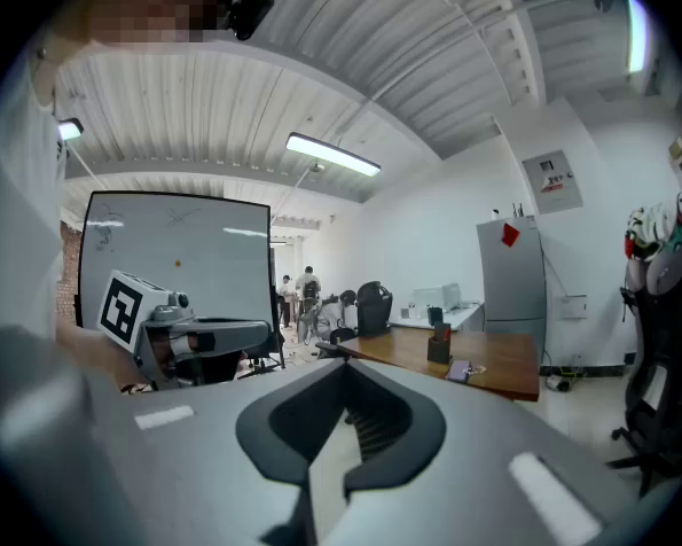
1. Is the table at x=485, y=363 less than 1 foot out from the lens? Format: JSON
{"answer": false}
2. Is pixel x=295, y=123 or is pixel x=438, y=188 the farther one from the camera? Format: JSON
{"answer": "pixel x=438, y=188"}
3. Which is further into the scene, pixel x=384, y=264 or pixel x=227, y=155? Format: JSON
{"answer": "pixel x=384, y=264"}
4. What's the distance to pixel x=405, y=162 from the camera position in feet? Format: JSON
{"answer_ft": 7.5}
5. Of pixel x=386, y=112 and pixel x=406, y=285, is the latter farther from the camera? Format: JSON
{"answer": true}
